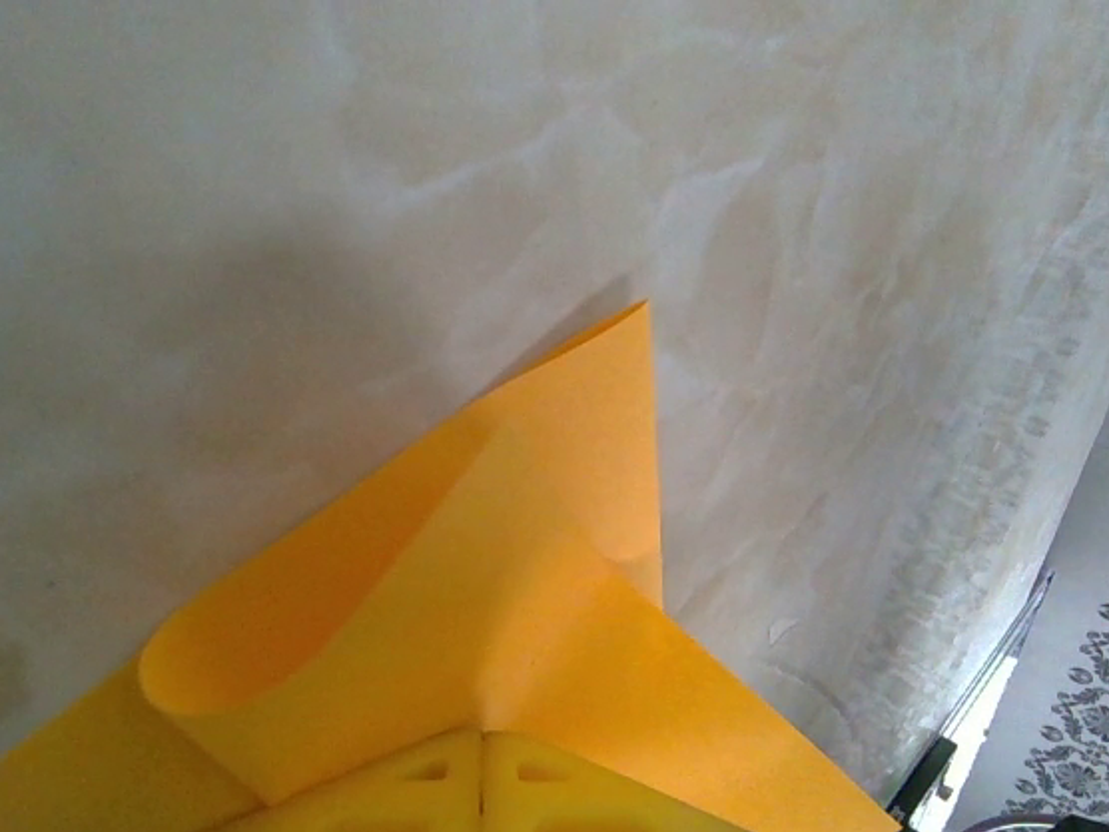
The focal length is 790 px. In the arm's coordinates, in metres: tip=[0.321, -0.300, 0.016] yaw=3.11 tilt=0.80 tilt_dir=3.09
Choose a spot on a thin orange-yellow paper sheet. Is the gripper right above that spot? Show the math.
Thin orange-yellow paper sheet: at (475, 589)
Where the gripper would land: (469, 763)
Error right in the image ~ -0.002 m
Error up in the image ~ 0.028 m
Image right, in the arm's axes = (cos(yaw), sin(yaw)) = (cos(3.11), sin(3.11)) = (-1.000, 0.032)
Image up, in the arm's axes = (-sin(yaw), cos(yaw)) = (-0.032, -1.000)
Move = error right * image right + error up * image up = -0.002 * (-1.000, 0.032) + 0.028 * (-0.032, -1.000) = (0.001, -0.028) m
New position = tip + move = (0.321, -0.300) + (0.001, -0.028) = (0.322, -0.328) m
Distance to move = sqrt(0.001**2 + (-0.028)**2) = 0.028 m
Lined up (within 0.02 m)? 0.028 >= 0.02, so no
